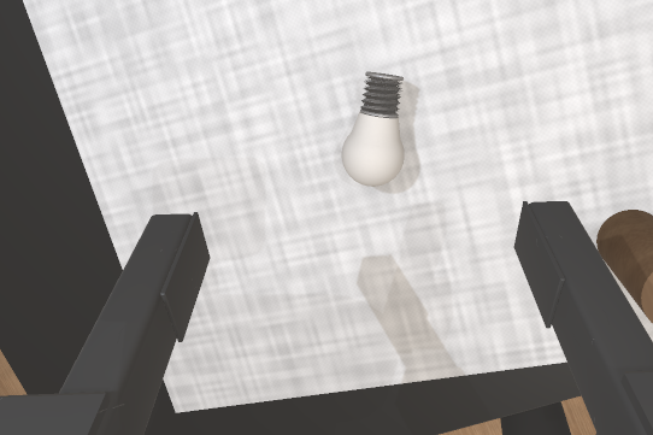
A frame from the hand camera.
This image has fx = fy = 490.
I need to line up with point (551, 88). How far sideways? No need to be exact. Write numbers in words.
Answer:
eight centimetres to the right
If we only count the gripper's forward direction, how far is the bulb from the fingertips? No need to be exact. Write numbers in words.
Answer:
seven centimetres
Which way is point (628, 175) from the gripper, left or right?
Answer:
right
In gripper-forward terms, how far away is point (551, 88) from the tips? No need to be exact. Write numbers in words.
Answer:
nine centimetres
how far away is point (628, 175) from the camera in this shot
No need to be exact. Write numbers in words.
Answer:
twenty-one centimetres
